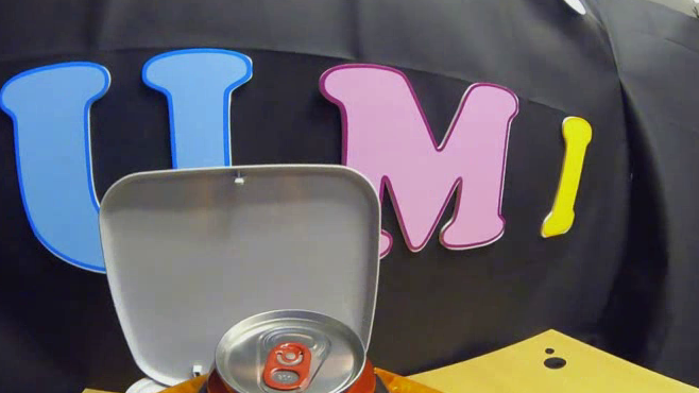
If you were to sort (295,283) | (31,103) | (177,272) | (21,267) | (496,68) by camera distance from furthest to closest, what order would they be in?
(496,68), (21,267), (31,103), (295,283), (177,272)

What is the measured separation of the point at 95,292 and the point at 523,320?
876 mm

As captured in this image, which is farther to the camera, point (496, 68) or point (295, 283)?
point (496, 68)

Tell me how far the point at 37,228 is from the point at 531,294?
0.947 metres

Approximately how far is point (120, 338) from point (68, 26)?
0.528 metres

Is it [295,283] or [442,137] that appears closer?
[295,283]

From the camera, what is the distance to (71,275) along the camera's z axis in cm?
34.0

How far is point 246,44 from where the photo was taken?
0.369 meters

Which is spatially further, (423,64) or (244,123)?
(423,64)

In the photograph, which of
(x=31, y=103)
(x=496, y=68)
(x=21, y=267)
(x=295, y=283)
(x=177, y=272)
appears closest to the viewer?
(x=177, y=272)

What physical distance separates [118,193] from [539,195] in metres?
0.685

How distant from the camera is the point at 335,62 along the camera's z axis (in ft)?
1.349

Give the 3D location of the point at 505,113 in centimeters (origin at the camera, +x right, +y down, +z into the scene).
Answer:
(27.4, -16.2, 53.0)

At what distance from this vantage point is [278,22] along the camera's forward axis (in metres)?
0.379

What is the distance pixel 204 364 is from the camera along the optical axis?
218 millimetres

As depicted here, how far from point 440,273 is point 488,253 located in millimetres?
112

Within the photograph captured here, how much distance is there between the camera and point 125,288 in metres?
0.189

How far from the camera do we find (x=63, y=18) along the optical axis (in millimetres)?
267

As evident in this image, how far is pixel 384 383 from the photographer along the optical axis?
0.117 metres

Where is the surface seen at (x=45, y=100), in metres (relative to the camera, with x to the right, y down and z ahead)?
(-0.368, -0.145, 0.279)

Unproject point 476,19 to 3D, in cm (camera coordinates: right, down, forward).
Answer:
(24.0, -35.2, 49.9)

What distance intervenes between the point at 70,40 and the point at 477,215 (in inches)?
26.83

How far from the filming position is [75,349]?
36.5cm
